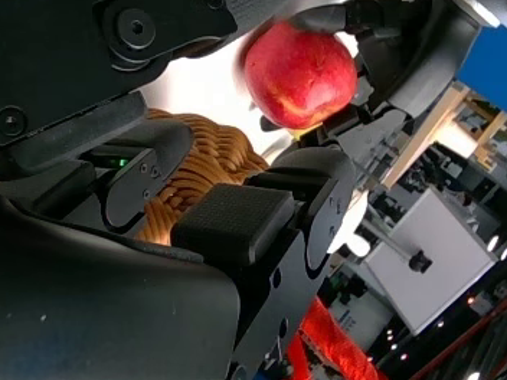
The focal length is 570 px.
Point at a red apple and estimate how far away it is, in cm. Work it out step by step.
Location: (298, 72)
Opposite edges: (253, 102), (342, 43)
Size in pixels = sqrt((342 - 253)^2 + (102 - 43)^2) = 107 px
Real size: about 7.5 cm
Distance from the camera = focal length * real size / size in pixels = 570 * 7.5 / 107 = 40.0 cm
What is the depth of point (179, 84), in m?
0.362
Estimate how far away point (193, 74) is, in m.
0.372
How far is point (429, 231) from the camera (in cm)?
168.0
